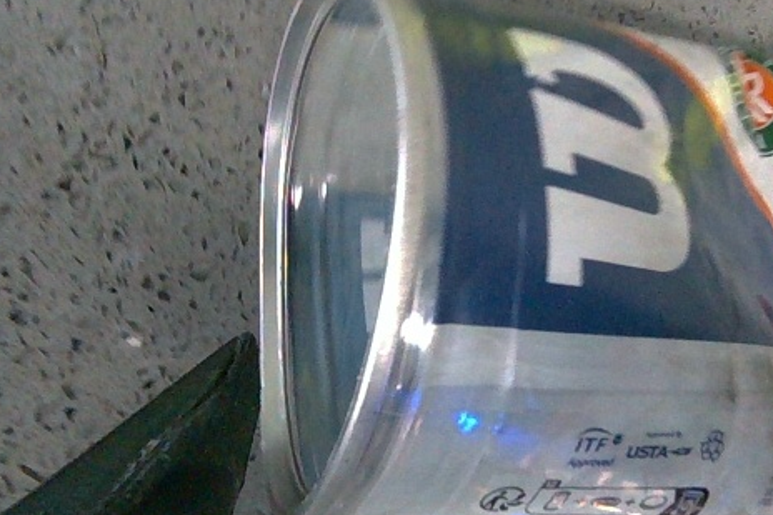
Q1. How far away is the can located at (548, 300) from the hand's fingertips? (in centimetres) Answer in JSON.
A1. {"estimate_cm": 2.3}

